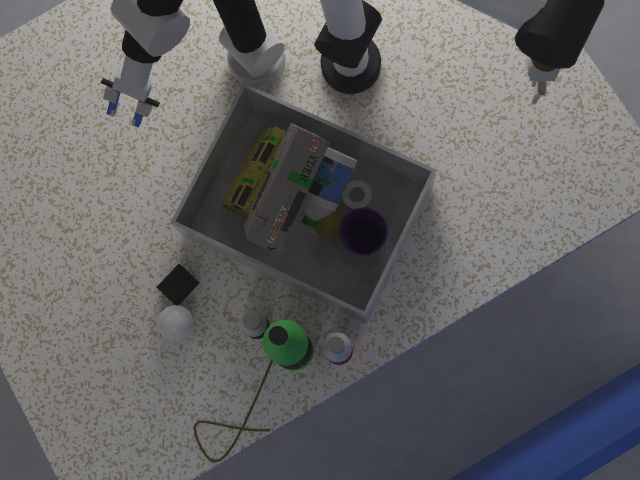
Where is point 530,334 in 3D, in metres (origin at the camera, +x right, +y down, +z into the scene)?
(0.525, 0.236, 2.441)

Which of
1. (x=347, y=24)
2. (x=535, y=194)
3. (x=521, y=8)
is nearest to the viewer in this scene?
(x=521, y=8)

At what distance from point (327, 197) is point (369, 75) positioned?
295 mm

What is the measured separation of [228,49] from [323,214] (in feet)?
1.238

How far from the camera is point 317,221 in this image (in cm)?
181.9

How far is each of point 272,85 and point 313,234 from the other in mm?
319

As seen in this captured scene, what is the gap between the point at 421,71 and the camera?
1.957 metres

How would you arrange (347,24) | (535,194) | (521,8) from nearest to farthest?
(521,8) → (347,24) → (535,194)

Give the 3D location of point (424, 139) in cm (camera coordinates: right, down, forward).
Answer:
(20.6, -19.8, 192.9)

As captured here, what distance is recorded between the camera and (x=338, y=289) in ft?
6.162

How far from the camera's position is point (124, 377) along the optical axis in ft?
6.146

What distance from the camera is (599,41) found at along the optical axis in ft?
8.464

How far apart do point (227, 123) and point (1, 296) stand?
564 mm

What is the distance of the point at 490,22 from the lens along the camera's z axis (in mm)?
1968

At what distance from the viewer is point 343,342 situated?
172.0 cm

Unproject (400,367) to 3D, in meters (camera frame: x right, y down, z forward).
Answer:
(0.201, 0.319, 2.445)

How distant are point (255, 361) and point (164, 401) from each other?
0.189 m

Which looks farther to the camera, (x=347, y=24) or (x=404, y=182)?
(x=404, y=182)

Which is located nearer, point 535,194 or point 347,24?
point 347,24

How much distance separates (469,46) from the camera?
1.961m

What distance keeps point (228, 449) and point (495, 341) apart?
2.870ft

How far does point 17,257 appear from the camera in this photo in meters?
1.933
